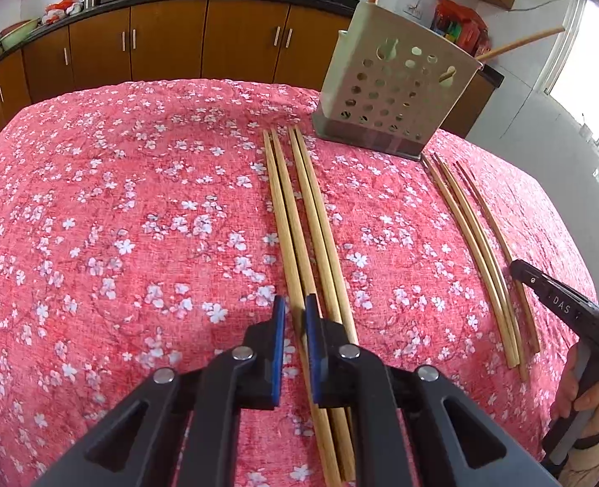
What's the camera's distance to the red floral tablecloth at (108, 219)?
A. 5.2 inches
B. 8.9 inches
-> A.
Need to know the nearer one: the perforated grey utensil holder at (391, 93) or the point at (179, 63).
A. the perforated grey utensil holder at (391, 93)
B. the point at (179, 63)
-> A.
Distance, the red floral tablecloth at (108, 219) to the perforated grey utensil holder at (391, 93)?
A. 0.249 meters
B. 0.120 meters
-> A.
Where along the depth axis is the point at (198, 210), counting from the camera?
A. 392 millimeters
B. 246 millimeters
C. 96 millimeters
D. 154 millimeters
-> D.
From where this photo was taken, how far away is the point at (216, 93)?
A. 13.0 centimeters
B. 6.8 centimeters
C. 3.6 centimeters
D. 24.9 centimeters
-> D.
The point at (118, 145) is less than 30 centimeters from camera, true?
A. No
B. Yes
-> B.
